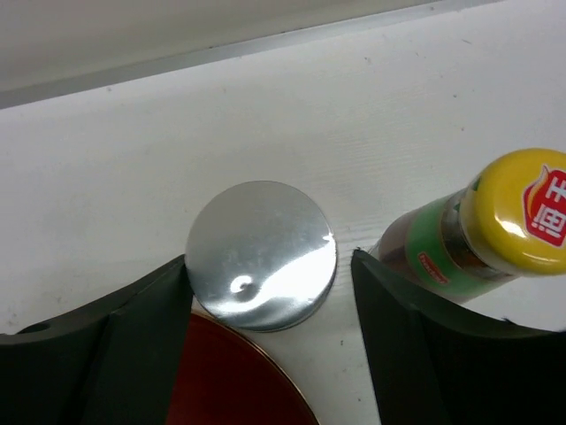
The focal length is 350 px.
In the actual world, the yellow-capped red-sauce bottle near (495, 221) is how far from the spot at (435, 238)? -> about 1.5 in
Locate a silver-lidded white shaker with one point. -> (261, 255)
